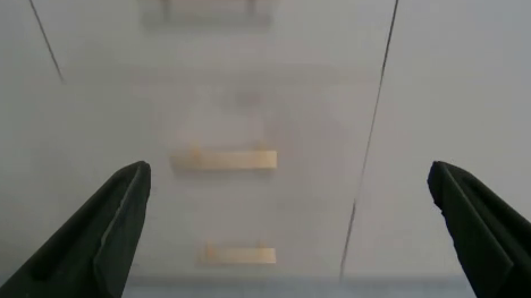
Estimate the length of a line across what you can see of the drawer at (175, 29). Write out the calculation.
Real size ≈ 39.5 cm
Edges: (43, 29), (388, 29)
Apparent size = 388 - 43 = 345 px
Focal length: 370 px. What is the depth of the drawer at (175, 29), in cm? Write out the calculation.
Distance = focal length · real size / apparent size = 370 · 39.5 / 345 = 42.4 cm
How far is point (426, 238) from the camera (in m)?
0.69
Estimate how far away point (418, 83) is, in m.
0.47
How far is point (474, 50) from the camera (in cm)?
43.8
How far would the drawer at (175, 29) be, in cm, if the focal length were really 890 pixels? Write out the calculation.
Distance = focal length · real size / apparent size = 890 · 39.5 / 345 = 101.9 cm
